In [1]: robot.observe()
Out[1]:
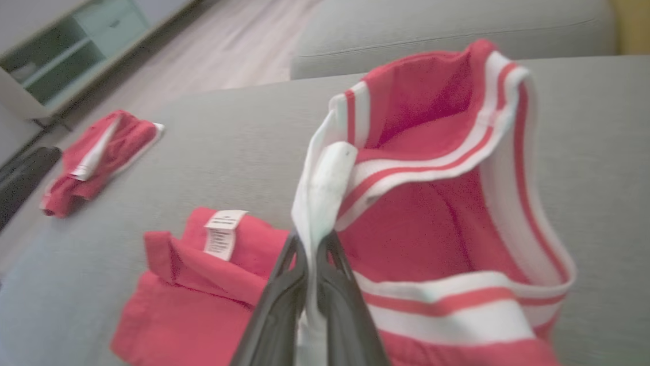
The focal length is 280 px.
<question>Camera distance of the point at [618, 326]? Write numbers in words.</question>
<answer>One hundred forty-five millimetres</answer>
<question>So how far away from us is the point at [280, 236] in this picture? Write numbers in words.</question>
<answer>Two hundred eleven millimetres</answer>
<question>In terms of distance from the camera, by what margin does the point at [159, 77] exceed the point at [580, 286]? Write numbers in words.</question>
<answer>One thousand six hundred eighty-two millimetres</answer>
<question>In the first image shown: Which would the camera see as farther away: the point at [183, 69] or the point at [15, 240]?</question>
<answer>The point at [183, 69]</answer>
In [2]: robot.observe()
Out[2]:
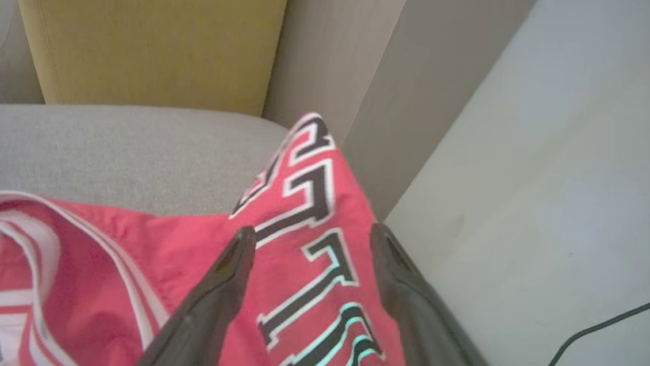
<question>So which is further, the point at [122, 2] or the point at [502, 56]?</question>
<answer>The point at [502, 56]</answer>
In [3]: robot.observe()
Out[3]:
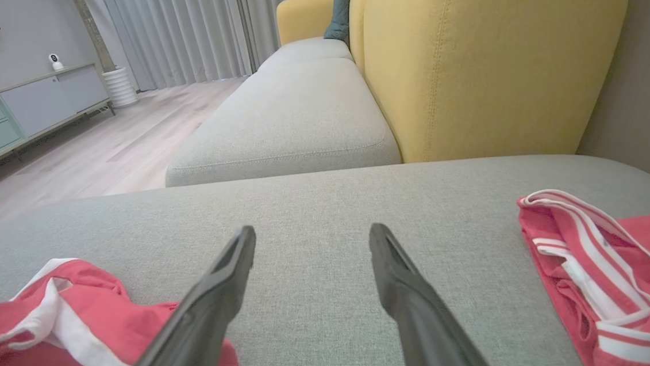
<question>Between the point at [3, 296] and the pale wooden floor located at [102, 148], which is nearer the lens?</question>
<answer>The point at [3, 296]</answer>
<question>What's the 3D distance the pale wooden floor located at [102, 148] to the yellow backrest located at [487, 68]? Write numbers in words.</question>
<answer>Two thousand three hundred sixty-two millimetres</answer>
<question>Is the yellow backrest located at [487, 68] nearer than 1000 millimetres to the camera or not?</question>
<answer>Yes</answer>
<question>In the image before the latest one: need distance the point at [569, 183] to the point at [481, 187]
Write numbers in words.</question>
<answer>One hundred twenty-two millimetres</answer>
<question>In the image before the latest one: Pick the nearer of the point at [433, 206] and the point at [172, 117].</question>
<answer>The point at [172, 117]</answer>
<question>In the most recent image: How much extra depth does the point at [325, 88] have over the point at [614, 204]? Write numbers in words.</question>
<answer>Six hundred fifty-one millimetres</answer>
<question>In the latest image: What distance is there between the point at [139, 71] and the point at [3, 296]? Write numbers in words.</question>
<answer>Four thousand two hundred twenty-five millimetres</answer>
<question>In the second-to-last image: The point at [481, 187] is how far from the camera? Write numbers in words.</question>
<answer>Five hundred fourteen millimetres</answer>
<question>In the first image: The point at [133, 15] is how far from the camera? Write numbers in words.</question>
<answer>Two thousand twenty-two millimetres</answer>
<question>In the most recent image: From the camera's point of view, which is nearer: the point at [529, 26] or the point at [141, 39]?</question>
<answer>The point at [529, 26]</answer>
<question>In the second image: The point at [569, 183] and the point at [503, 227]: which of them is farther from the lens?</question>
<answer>The point at [503, 227]</answer>
